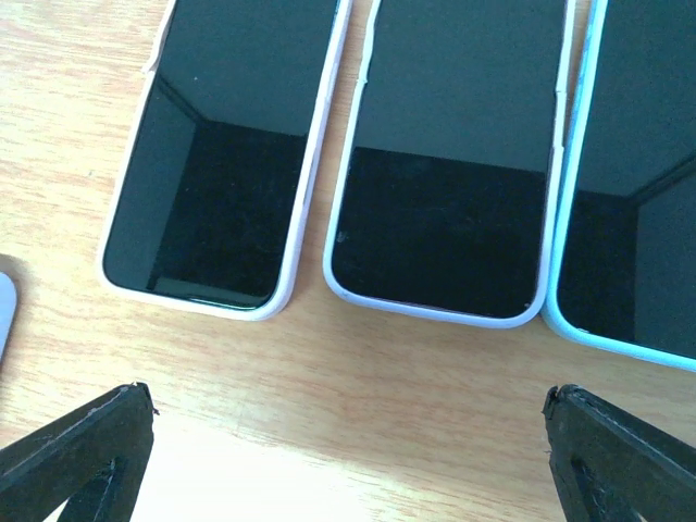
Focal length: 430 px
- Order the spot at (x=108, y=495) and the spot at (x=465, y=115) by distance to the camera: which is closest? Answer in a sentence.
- I'd say the spot at (x=108, y=495).
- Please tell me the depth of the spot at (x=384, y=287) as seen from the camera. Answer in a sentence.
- It's roughly 14.5 centimeters from the lens.
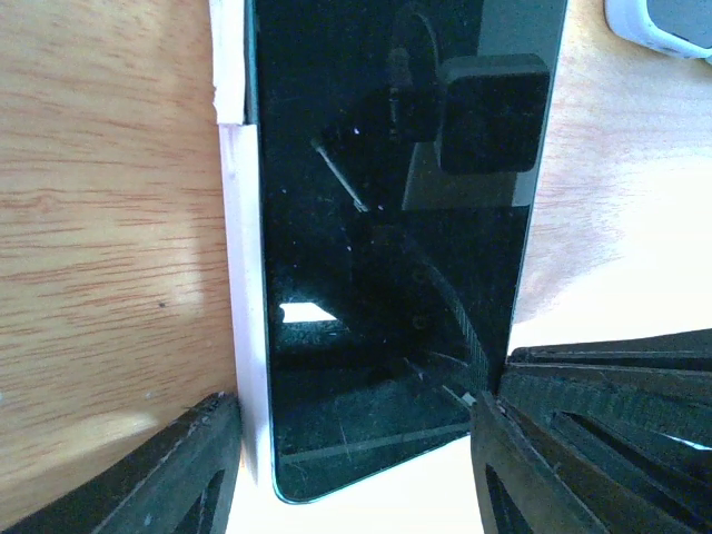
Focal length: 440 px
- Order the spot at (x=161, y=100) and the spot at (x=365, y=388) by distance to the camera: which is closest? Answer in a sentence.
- I'd say the spot at (x=161, y=100).
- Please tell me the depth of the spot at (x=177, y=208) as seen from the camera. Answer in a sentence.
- It's roughly 7.8 centimeters from the lens.
